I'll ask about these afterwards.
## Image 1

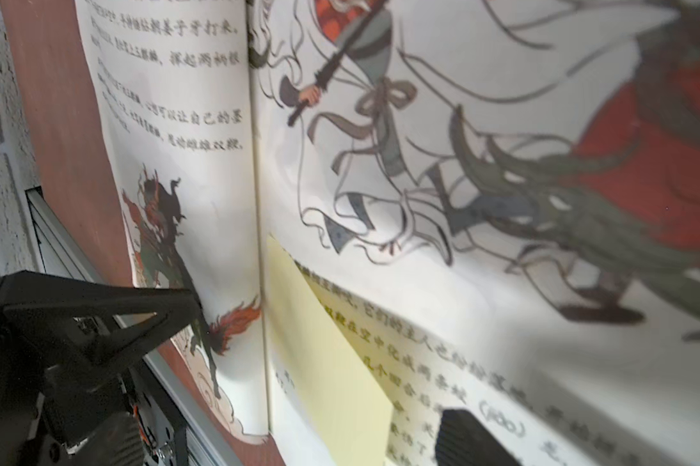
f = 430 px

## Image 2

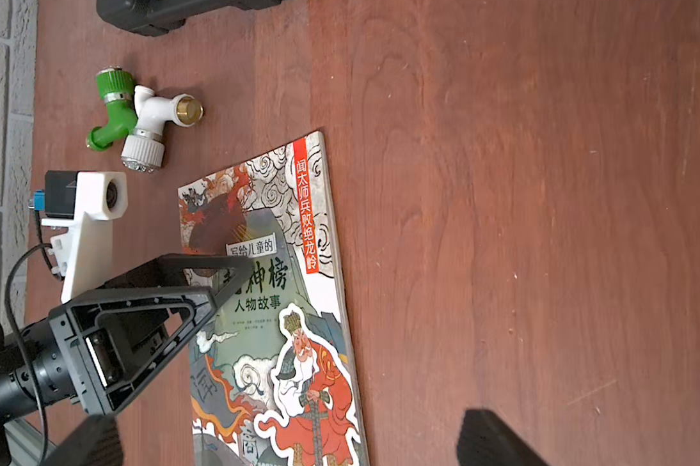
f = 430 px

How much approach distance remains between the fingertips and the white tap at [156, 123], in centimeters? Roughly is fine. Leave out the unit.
35

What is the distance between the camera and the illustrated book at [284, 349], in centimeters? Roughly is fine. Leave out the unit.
32

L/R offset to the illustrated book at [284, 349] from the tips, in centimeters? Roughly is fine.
1 left

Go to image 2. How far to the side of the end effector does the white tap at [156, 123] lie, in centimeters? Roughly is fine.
14 left

